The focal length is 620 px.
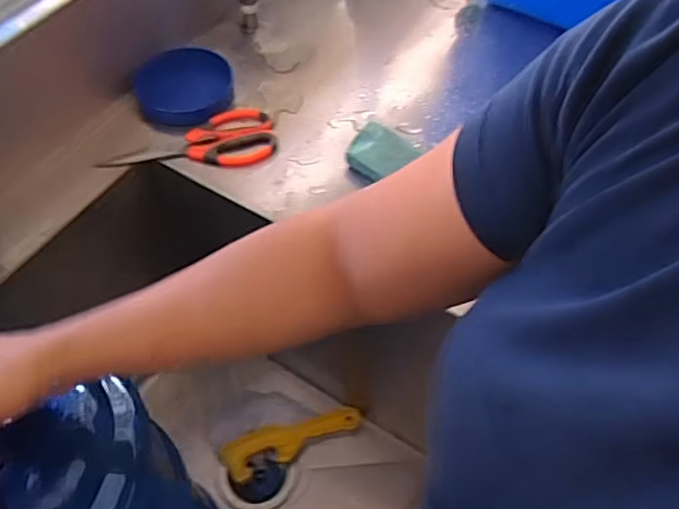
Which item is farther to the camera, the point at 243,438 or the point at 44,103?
the point at 243,438

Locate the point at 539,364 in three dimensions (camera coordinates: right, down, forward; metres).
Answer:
(0.081, 0.045, 0.254)

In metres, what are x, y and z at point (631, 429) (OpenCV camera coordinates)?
(0.096, 0.058, 0.207)

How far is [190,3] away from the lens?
0.785m

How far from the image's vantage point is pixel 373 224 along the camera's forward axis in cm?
38.7

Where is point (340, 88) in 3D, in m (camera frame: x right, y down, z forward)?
(0.001, -0.211, 0.780)

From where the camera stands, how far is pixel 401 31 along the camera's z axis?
0.848 metres

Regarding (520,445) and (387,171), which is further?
(387,171)

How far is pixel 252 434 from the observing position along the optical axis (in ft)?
2.873

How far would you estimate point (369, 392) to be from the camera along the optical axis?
91.8 cm

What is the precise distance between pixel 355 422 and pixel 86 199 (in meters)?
0.495

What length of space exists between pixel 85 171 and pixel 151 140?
8.9 cm

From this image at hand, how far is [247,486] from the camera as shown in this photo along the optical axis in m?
0.877

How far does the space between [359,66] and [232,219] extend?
282 mm

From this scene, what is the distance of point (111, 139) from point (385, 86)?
13.51 inches

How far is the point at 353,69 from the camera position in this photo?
31.61 inches

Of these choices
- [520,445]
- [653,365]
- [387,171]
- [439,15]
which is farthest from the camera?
[439,15]

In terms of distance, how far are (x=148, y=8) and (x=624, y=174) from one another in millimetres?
683

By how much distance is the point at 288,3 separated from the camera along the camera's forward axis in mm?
873

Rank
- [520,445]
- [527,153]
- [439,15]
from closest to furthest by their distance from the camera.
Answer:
[520,445]
[527,153]
[439,15]

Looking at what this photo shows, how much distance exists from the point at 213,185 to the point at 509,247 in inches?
17.11

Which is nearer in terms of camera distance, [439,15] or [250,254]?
[250,254]

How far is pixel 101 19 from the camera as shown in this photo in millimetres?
730
